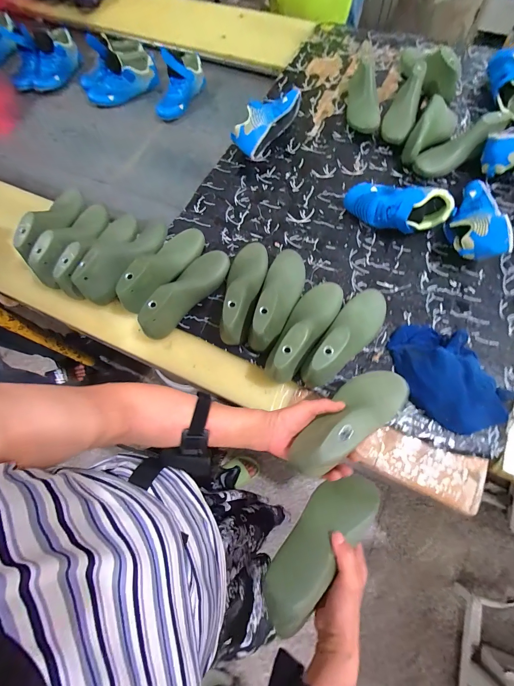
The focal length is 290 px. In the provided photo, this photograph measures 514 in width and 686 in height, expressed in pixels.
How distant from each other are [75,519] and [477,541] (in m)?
1.463

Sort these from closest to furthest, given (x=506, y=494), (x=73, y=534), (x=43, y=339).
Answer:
1. (x=73, y=534)
2. (x=43, y=339)
3. (x=506, y=494)

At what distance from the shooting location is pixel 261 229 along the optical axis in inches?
28.06

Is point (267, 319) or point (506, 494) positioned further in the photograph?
point (506, 494)

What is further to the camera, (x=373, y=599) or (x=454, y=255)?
(x=373, y=599)

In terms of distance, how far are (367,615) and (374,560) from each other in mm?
190

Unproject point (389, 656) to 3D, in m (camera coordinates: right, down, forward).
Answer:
(0.461, 1.091, 1.027)

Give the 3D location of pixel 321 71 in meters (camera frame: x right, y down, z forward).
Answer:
(0.204, -0.861, 0.921)

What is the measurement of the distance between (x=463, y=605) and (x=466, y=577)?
8.7cm

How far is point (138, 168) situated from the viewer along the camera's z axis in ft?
3.150

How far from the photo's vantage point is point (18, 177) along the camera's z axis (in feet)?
3.479

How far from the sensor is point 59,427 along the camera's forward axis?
246 mm

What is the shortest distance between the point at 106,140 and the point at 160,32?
0.797 m

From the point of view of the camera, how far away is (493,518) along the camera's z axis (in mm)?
1128

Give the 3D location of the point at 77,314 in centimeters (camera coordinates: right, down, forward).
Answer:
(-41.8, -6.7, 67.9)

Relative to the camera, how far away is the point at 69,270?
61.3 cm

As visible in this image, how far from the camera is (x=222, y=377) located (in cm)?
60.6

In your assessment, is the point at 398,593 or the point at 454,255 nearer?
the point at 454,255

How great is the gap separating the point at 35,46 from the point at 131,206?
0.970 m

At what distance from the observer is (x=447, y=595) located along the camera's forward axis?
3.496 ft

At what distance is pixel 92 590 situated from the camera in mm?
184

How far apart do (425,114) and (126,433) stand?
0.966 meters

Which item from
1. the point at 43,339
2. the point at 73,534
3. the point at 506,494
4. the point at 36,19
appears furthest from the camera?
the point at 36,19
